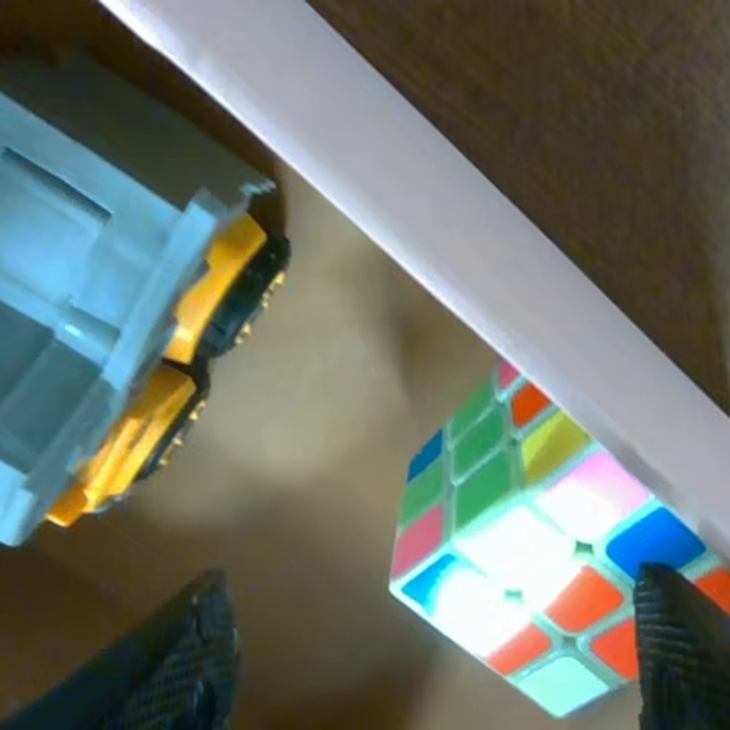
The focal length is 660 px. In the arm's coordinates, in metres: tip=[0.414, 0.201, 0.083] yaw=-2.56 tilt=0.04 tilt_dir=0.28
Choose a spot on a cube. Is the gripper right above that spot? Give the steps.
Cube: at (532, 528)
Going straight down, the gripper lands at: (429, 356)
Gap right in the picture ≈ 0.023 m
Gap up in the picture ≈ -0.013 m
Picture right, in the arm's axes = (cos(yaw), sin(yaw)) = (cos(-2.56), sin(-2.56)) = (-0.836, -0.549)
Picture up, in the arm's axes = (-sin(yaw), cos(yaw)) = (0.549, -0.836)
Move = gap right · picture right + gap up · picture up = 0.023 · (-0.836, -0.549) + (-0.013) · (0.549, -0.836) = (-0.026, -0.002) m
New position = tip + move = (0.414, 0.201) + (-0.026, -0.002) = (0.388, 0.199) m
Length of the move = √((-0.026)² + (-0.002)²) = 0.026 m
Lined up (within 0.02 m)? 0.026 ≥ 0.02, so no
